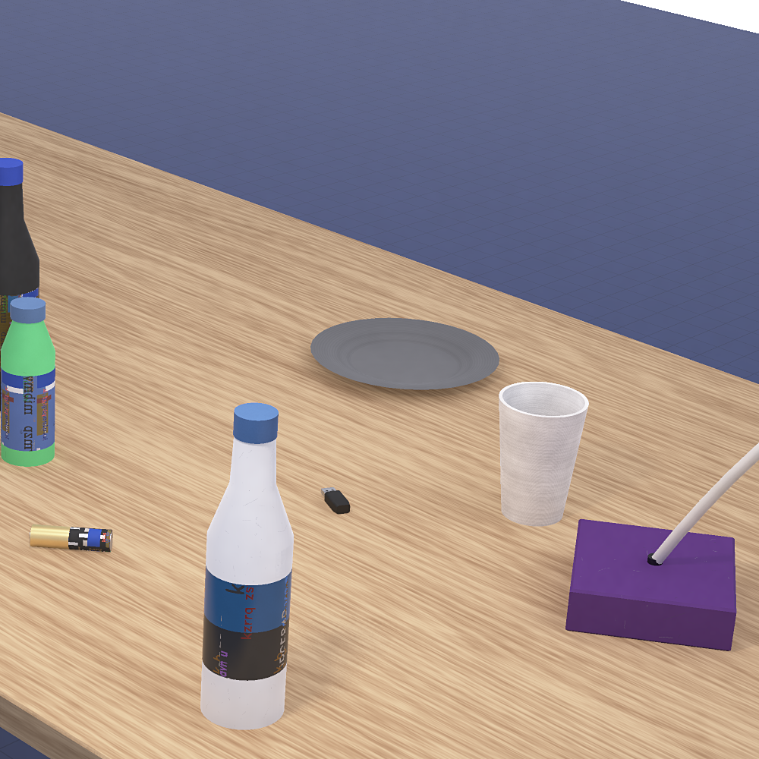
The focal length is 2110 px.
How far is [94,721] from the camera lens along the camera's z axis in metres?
1.48

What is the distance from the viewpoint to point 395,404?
6.659 feet

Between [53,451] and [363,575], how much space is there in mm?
333

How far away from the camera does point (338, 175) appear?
4829 mm

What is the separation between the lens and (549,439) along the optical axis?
1.76m

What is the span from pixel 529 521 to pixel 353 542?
0.16 meters

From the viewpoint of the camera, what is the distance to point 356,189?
474.3cm

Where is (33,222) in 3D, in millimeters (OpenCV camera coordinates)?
(-402, -182, 2450)

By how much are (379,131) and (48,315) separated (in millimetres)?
3070

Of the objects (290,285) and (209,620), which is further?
(290,285)

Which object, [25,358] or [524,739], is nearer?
[524,739]

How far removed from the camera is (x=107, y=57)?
5677 millimetres

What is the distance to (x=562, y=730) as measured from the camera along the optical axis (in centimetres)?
150.7

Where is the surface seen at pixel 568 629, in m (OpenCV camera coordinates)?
(0.147, 0.194, 1.639)

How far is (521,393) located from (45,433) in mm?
417

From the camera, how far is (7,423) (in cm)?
183.8

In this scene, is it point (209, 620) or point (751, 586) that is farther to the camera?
point (751, 586)

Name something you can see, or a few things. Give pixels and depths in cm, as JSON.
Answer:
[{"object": "battery", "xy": [70, 537], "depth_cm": 170.1}, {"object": "cup", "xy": [538, 449], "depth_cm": 176.9}]
